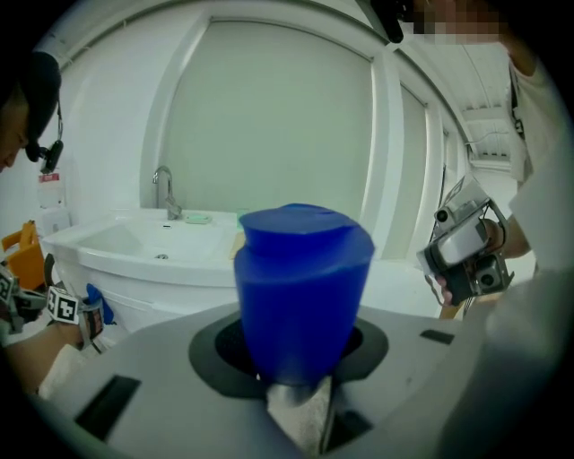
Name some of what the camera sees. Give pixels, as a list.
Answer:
- blue bottle (301, 285)

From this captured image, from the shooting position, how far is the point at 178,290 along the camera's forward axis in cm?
26.7

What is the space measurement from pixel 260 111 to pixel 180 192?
0.730m

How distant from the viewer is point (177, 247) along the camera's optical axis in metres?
0.441

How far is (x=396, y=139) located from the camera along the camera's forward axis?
2.662 ft

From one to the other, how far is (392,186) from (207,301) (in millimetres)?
1343

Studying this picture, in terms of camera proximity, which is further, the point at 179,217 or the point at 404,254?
the point at 404,254

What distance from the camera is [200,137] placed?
2.175 ft

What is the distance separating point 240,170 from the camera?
2.579 feet

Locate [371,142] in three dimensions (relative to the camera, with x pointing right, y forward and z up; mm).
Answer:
(736, 939, 754)

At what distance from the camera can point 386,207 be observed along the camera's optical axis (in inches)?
37.43

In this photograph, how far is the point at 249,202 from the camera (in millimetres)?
853

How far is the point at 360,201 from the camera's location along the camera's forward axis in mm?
1067

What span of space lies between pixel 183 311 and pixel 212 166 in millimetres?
785

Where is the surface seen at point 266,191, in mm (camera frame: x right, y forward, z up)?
(-128, 862, 253)

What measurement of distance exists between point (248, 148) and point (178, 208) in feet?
1.771

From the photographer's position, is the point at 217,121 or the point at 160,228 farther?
the point at 217,121

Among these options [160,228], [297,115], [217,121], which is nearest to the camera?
[160,228]
